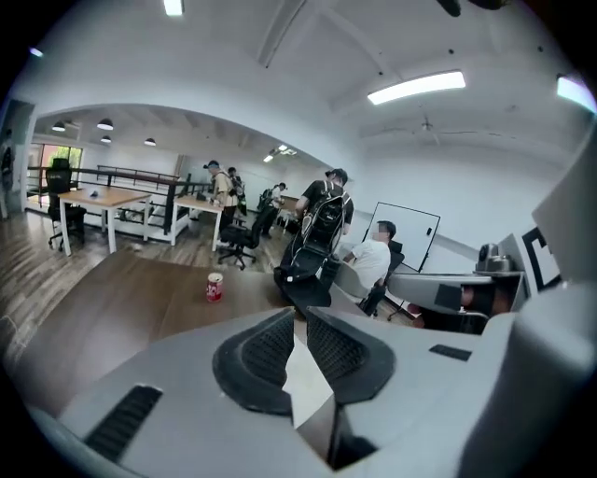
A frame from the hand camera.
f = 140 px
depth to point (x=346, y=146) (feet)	8.9
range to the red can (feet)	1.4
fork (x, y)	not in view
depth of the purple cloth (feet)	can't see any purple cloth
